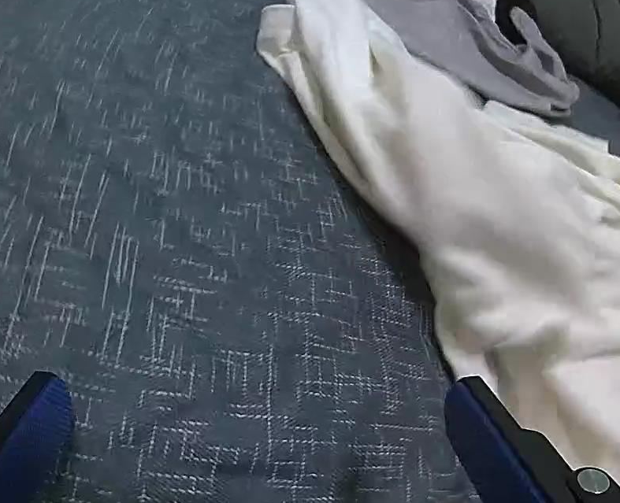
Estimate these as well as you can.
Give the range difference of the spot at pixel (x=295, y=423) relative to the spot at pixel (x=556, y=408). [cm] Approximately -3.2 centimeters.
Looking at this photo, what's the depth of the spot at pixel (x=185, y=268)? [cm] Approximately 15.6 centimeters.
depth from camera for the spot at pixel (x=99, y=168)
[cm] I'd say 16.2 centimeters.
